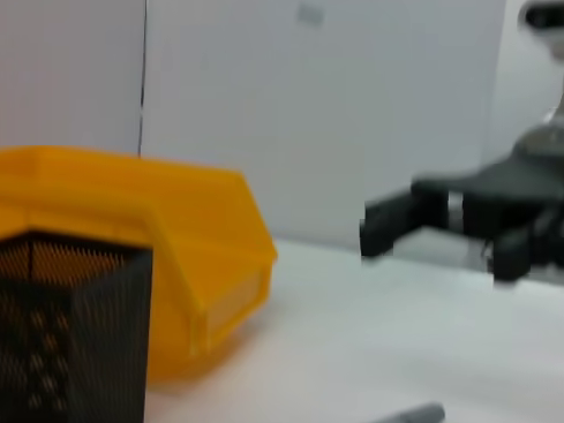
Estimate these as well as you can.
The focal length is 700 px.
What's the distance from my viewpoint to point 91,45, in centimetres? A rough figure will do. 74 centimetres
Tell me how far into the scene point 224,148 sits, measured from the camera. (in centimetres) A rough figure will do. 83 centimetres
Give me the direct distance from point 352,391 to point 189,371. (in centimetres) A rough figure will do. 11 centimetres
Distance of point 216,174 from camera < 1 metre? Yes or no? Yes
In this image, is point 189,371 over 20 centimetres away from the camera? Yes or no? Yes
